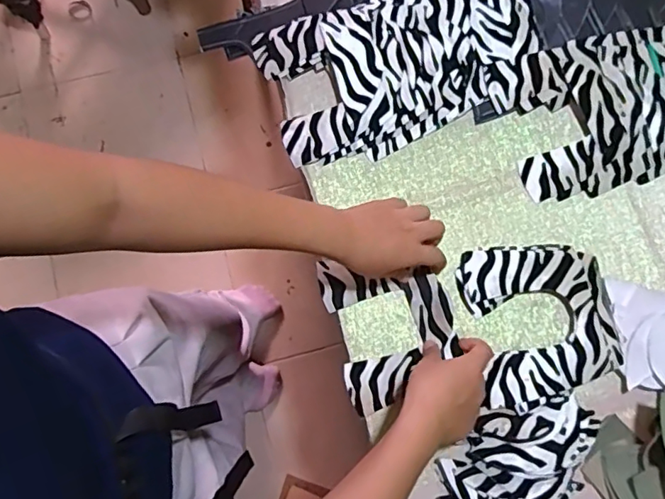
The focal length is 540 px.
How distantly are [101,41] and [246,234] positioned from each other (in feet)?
4.202

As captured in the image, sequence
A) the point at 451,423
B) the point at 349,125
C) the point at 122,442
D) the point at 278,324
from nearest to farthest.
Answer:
the point at 122,442 → the point at 451,423 → the point at 349,125 → the point at 278,324

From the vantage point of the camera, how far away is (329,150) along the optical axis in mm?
585

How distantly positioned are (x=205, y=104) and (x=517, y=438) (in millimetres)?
1135

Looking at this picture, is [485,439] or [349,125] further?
[349,125]

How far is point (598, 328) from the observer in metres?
0.543

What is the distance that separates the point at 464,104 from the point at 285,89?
7.77 inches

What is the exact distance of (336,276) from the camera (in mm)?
561

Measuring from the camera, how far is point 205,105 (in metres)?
1.375

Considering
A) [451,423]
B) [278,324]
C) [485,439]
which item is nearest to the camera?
[451,423]

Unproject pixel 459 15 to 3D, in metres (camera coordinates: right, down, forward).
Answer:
(0.139, -0.256, 0.596)

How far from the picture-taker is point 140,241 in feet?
1.239

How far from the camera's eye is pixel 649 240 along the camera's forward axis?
0.579 meters

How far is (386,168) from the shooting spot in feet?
1.941

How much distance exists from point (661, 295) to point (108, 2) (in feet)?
4.797

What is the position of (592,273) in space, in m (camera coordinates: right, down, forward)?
(0.269, 0.025, 0.564)

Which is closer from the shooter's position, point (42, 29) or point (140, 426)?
point (140, 426)

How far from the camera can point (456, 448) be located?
53.6cm

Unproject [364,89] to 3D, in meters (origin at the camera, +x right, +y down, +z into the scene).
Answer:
(0.034, -0.170, 0.579)

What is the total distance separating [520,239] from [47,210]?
449mm

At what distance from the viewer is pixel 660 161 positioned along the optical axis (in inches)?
23.21

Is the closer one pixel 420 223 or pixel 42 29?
pixel 420 223

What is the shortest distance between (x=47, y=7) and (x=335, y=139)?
1.239 metres
